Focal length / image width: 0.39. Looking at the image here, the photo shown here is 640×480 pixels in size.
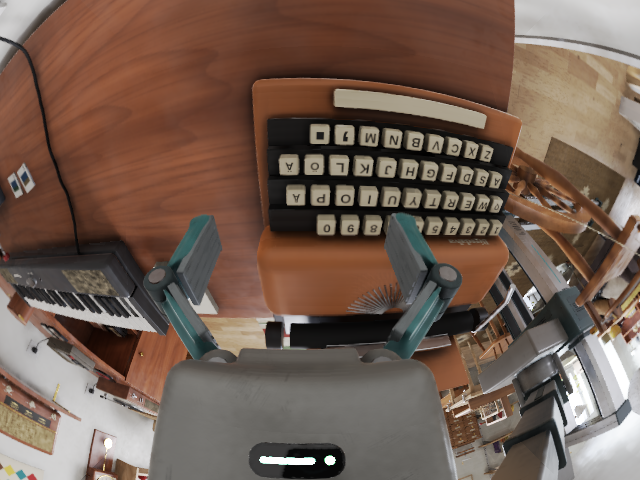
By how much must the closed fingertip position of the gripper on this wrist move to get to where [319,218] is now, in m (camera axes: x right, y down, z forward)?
(0.009, -0.014, 0.092)

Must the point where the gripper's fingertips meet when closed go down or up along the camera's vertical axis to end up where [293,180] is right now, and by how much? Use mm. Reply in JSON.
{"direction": "up", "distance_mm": 49}

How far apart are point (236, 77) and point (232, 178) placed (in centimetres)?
11.5

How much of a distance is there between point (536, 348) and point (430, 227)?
63.0 cm

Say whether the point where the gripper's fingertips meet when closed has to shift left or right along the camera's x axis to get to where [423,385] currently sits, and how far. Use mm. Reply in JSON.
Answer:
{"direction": "right", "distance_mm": 34}

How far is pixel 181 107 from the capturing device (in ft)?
0.681

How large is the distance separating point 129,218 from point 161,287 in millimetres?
304

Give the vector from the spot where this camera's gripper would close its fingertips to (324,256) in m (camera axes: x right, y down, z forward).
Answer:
(0.014, 0.021, 0.094)

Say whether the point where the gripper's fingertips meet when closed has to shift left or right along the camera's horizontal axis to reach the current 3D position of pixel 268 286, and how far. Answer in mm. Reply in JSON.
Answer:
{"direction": "left", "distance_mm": 43}

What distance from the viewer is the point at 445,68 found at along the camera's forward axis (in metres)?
0.191

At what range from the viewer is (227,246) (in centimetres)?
33.0

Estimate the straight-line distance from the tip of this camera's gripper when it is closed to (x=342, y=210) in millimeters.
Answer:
105

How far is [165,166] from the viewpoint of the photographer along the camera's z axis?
24.8 centimetres

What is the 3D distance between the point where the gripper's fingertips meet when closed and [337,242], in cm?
10.6

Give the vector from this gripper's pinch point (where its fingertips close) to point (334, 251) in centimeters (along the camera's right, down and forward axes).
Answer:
(2.3, 1.6, 9.6)

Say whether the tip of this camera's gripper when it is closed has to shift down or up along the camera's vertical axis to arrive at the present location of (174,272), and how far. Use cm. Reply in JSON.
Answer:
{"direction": "down", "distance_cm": 2.0}

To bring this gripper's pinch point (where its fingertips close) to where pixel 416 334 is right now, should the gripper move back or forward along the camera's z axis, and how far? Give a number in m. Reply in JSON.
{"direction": "back", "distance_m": 0.056}

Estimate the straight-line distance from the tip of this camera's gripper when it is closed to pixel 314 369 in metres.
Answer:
0.091

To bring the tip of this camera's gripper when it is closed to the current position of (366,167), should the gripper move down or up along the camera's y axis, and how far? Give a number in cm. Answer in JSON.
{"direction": "up", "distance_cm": 6.0}

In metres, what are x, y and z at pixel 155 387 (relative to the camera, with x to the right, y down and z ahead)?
(-1.003, 0.899, 1.080)
